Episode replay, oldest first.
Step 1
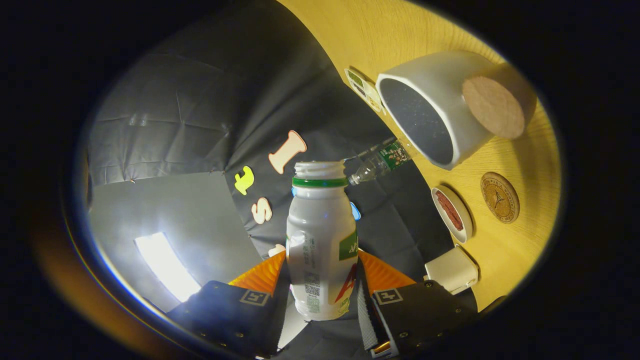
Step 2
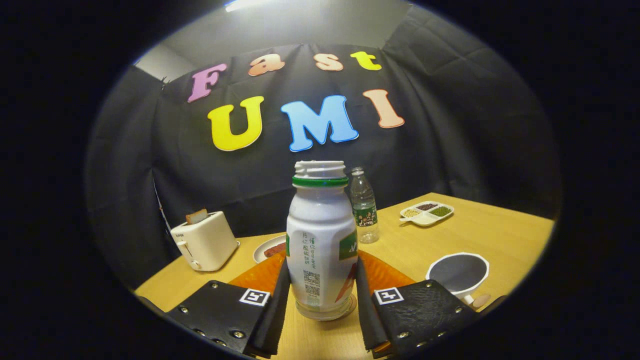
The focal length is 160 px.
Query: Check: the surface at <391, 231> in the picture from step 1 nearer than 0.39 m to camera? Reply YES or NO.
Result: NO
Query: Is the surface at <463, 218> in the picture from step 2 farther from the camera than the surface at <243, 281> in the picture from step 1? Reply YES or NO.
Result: YES
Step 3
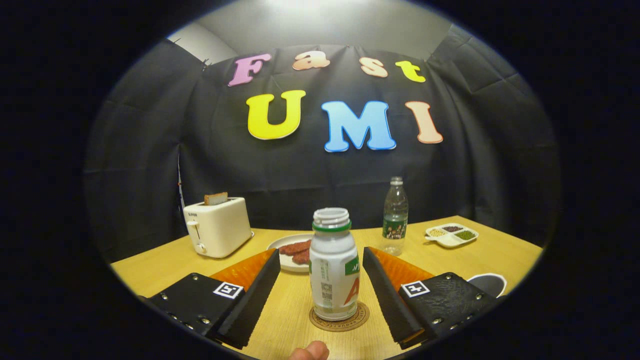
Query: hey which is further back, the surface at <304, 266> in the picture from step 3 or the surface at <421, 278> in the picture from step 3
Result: The surface at <304, 266> in the picture from step 3
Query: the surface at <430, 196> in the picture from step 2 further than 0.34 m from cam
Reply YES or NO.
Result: YES
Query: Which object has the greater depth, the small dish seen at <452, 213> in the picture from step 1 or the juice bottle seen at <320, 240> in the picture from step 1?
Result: The small dish
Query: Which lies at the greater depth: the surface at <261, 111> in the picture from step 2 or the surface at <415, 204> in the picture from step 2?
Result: The surface at <261, 111> in the picture from step 2
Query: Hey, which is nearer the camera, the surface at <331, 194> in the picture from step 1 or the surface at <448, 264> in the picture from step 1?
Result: The surface at <331, 194> in the picture from step 1
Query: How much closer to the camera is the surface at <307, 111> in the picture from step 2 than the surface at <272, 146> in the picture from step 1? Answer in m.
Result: 0.320 m
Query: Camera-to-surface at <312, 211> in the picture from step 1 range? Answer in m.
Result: 0.094 m
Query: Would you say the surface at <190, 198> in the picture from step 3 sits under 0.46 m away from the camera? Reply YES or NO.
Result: NO
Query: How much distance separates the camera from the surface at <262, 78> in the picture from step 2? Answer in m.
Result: 0.682 m
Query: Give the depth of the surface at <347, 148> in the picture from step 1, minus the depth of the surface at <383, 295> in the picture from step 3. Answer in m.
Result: 0.735 m
